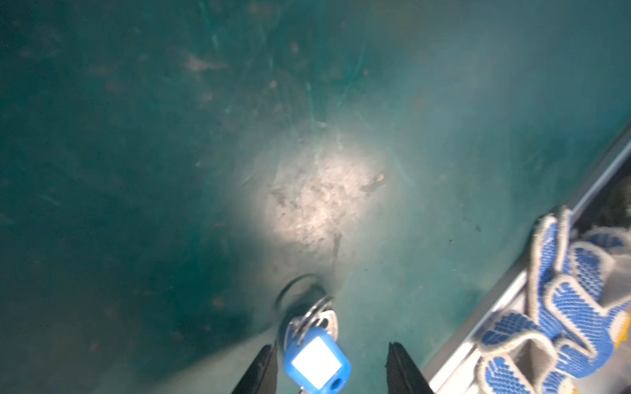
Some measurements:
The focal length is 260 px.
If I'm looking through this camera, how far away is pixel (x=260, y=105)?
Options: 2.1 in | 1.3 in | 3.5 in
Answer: 3.5 in
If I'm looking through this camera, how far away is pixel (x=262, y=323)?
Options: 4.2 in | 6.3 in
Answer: 4.2 in
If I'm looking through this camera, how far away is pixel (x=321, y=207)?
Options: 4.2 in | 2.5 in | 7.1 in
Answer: 4.2 in
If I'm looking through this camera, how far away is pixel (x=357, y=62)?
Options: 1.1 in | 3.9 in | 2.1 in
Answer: 3.9 in
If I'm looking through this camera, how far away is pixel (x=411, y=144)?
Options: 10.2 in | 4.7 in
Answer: 4.7 in
